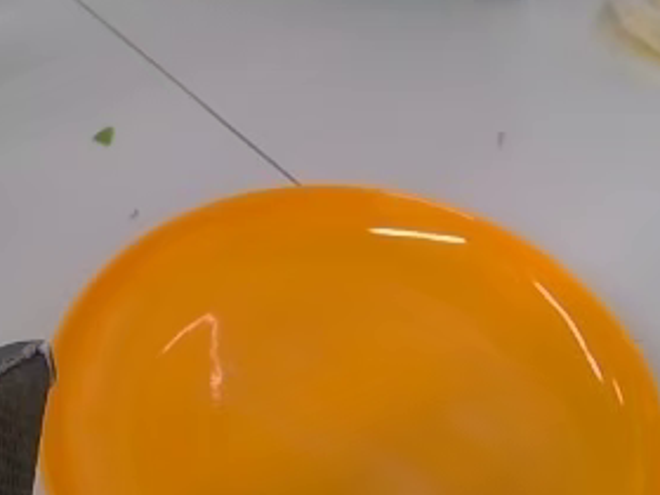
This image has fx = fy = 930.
Depth to point (559, 260), please.
382 mm.
From the camera, how far is point (616, 300)?
368 mm.
depth from camera for point (385, 354)
327 mm.
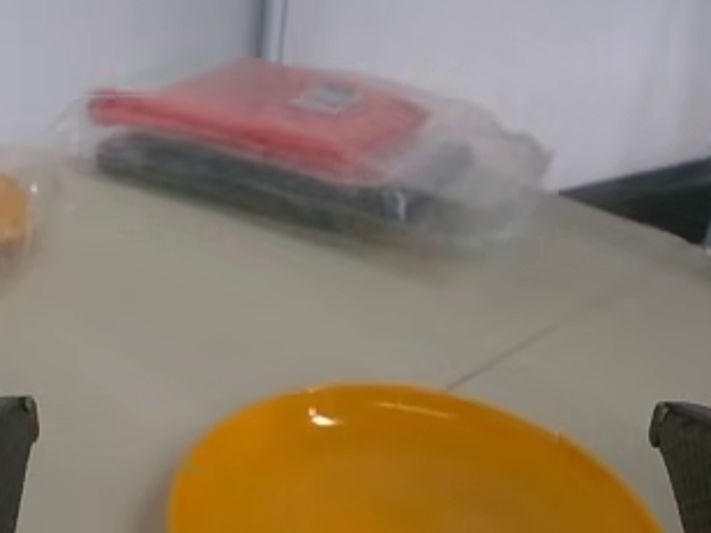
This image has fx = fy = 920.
Depth to point (326, 524), please.
358 mm.
From the camera, how far is point (123, 499)?
357 mm.
depth from camera for point (432, 160)
684 mm.
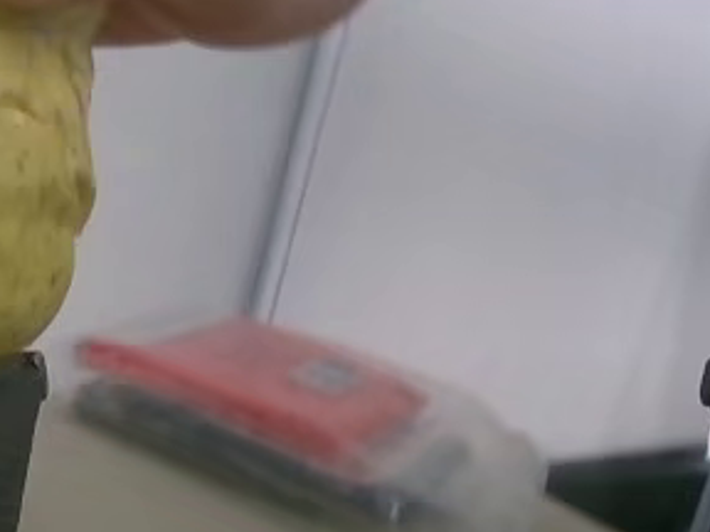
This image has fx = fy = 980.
Depth to point (289, 363), please.
746 mm.
From the camera, how far is point (265, 442)?
638 mm.
depth from camera for point (314, 415)
656 mm.
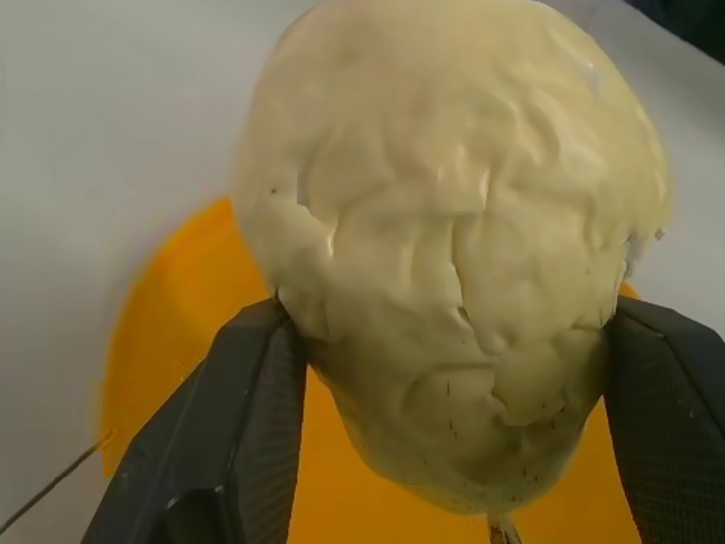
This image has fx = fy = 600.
Depth to point (490, 2), please.
80 mm.
From the camera, how far is point (293, 165)?
80 mm.
depth from camera for point (436, 409)
80 mm.
